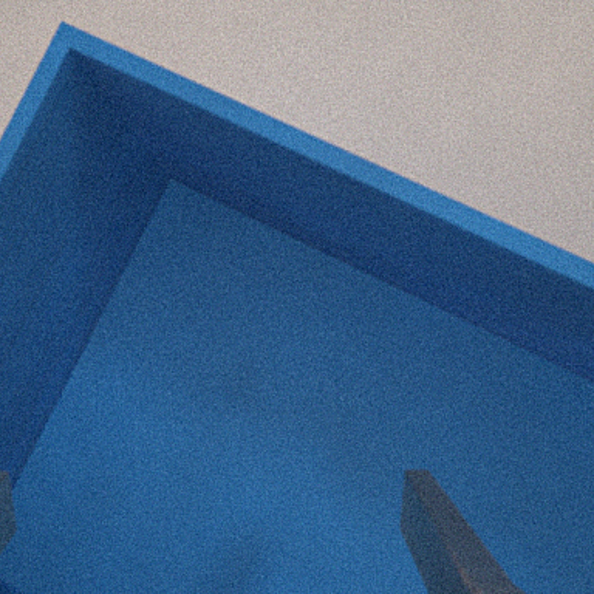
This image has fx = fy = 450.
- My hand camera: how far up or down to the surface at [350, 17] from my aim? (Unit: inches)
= up 5.1
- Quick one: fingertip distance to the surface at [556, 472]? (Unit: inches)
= 5.0
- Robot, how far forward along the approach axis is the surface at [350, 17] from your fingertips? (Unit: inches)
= 4.2
